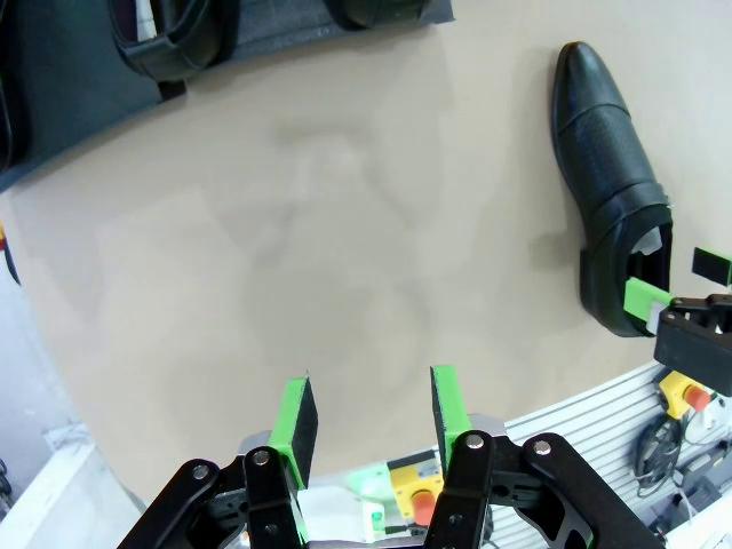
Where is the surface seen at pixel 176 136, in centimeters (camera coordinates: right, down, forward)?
(-16.7, -12.7, 32.3)

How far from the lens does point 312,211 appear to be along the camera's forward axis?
0.351 meters

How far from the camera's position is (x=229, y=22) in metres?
0.242

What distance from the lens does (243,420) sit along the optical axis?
1.302ft

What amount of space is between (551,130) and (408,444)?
0.347m

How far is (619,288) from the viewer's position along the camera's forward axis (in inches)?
12.14

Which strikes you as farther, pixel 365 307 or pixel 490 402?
pixel 490 402

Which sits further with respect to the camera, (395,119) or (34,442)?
(34,442)

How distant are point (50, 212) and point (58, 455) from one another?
1.570 m

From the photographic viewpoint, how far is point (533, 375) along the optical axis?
41.2 cm

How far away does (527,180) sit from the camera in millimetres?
358

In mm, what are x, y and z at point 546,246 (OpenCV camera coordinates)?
(173, -34, 376)

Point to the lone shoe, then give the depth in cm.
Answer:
[611,190], 30.1 cm

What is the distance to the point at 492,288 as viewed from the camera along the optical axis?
1.255 ft

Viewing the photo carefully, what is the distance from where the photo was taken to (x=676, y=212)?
0.378 metres

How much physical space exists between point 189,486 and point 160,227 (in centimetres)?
30.6

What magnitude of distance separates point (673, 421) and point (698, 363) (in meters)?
0.633

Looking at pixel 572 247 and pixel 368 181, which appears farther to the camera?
pixel 572 247
